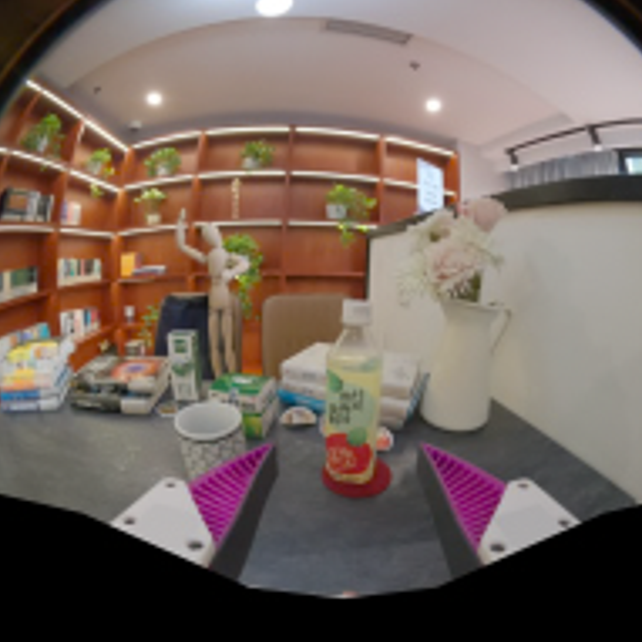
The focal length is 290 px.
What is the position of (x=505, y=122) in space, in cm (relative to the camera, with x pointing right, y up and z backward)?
(158.3, 180.5, -173.2)

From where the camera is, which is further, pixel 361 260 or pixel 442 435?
pixel 361 260

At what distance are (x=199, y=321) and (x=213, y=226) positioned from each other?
0.72m

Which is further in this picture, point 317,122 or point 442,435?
point 317,122

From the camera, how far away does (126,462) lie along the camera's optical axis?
1.005ft

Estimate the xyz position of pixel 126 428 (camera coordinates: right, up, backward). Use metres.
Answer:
(-0.337, -0.176, -0.390)

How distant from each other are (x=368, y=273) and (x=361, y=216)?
1.10 m

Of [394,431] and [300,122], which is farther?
[300,122]

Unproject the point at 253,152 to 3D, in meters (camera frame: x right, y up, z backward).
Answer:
(-0.595, 1.424, -2.153)

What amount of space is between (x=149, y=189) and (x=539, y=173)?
3634 millimetres

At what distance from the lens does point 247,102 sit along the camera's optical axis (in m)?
1.88

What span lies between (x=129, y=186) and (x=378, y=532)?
3.04m

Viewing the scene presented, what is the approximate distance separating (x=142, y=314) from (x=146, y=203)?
107.9 cm

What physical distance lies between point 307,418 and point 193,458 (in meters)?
0.24

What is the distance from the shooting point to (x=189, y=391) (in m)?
0.51

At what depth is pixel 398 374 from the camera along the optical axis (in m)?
0.47

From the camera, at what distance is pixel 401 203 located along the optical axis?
253.8cm

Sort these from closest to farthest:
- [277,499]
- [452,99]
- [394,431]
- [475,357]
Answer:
[277,499] < [475,357] < [394,431] < [452,99]

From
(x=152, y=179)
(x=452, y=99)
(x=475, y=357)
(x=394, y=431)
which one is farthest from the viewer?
(x=152, y=179)

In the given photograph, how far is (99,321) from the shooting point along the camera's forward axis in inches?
93.67

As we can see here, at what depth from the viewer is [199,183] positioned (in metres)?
2.24

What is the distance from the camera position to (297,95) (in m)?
1.84

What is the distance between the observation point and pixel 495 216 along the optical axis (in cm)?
40.6
